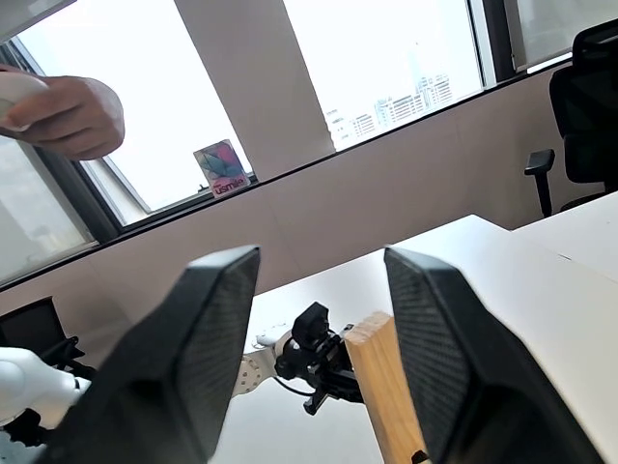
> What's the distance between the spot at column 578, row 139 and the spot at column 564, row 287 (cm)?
125
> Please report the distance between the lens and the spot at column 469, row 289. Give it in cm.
7
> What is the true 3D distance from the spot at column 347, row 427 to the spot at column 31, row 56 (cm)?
250
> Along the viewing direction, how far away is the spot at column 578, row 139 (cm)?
131
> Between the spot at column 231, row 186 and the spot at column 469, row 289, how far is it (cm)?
184
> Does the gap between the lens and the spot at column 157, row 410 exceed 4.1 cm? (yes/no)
Yes.
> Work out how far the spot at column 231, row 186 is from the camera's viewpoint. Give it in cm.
179
